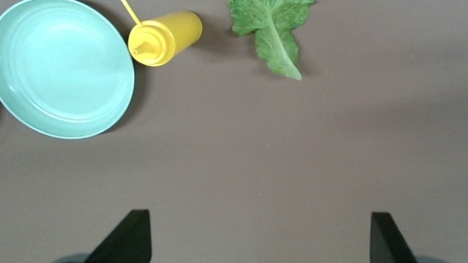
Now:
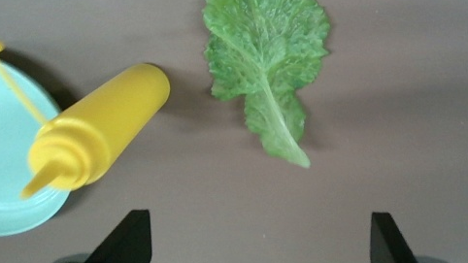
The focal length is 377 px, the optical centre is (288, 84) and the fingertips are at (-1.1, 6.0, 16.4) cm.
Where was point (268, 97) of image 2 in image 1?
[272, 30]
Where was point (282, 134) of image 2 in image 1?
[282, 56]
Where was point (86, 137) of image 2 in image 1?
[164, 32]
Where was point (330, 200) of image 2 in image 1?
[317, 114]
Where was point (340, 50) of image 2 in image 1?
[322, 1]
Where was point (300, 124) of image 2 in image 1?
[295, 52]
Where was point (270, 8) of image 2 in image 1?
out of view
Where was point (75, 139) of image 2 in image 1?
[158, 31]
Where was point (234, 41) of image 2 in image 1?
out of view
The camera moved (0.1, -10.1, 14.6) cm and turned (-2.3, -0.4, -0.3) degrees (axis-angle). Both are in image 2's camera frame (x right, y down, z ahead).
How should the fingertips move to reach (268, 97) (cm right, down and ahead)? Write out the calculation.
Same point in image 1: (272, 30)
Lens distortion: small
With the camera's turn undone = (272, 30) rotated by (2.3, 0.4, 0.3) degrees = (275, 14)
Parallax in y = 14 - 97 = -83 px
Pixels from centre = 14 - 84 = -70 px
Depth = (focal length * move down - pixels from centre * move ahead) / parallax = (377 * (-10.1) - (-70) * 14.6) / (-83) = (-3807.7 - (-1022)) / (-83) = -2785.7 / (-83) = 33.6 cm
Right of the camera = (x - centre x) * depth / focal length = (268 - 288) * 33.6 / 377 = -1.8 cm
Down from the camera = (y - centre y) * depth / focal length = (97 - 84) * 33.6 / 377 = 1.2 cm
Offset = (right, down, depth) - fingertips = (-1.8, 1.2, 33.6) - (-1.1, 6.0, 16.4) = (-0.7, -4.8, 17.2) cm
Would the fingertips close on that exact spot? no
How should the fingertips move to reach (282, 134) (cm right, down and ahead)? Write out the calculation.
Same point in image 1: (282, 56)
Lens distortion: small
With the camera's turn undone = (282, 56) rotated by (2.3, 0.4, 0.3) degrees = (285, 41)
Parallax in y = 41 - 134 = -93 px
Pixels from centre = 41 - 84 = -43 px
Depth = (focal length * move down - pixels from centre * move ahead) / parallax = (377 * (-10.1) - (-43) * 14.6) / (-93) = (-3807.7 - (-627.8)) / (-93) = -3179.9 / (-93) = 34.2 cm
Right of the camera = (x - centre x) * depth / focal length = (282 - 288) * 34.2 / 377 = -0.5 cm
Down from the camera = (y - centre y) * depth / focal length = (134 - 84) * 34.2 / 377 = 4.5 cm
Offset = (right, down, depth) - fingertips = (-0.5, 4.5, 34.2) - (-1.1, 6.0, 16.4) = (0.6, -1.5, 17.8) cm
Would the fingertips close on that exact spot? no
